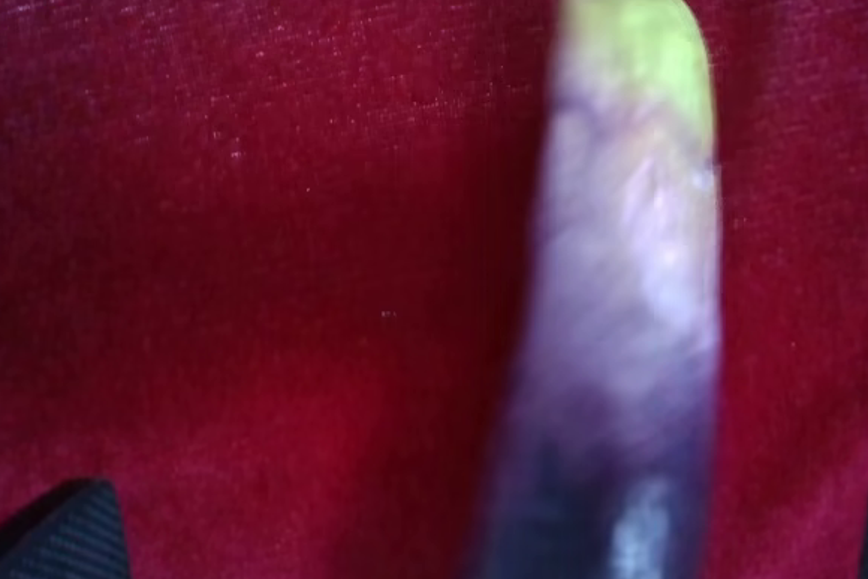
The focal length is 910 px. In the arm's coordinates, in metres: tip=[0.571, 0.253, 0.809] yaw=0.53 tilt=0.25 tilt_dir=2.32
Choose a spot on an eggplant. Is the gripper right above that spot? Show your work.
Eggplant: pixel (627, 332)
Going straight down, the gripper lands at: (501, 403)
Gap right in the image ≈ 0.023 m
Gap up in the image ≈ 0.016 m
Image right, in the arm's axes = (cos(yaw), sin(yaw)) = (cos(0.53), sin(0.53)) = (0.863, 0.506)
Image up, in the arm's axes = (-sin(yaw), cos(yaw)) = (-0.506, 0.863)
Move = gap right · image right + gap up · image up = 0.023 · (0.863, 0.506) + 0.016 · (-0.506, 0.863) = (0.012, 0.025) m
Goal = tip + move = (0.571, 0.253) + (0.012, 0.025) = (0.583, 0.278) m
Distance to move = √(0.012² + 0.025²) = 0.028 m
Lined up (within 0.02 m)? 0.028 ≥ 0.02, so no
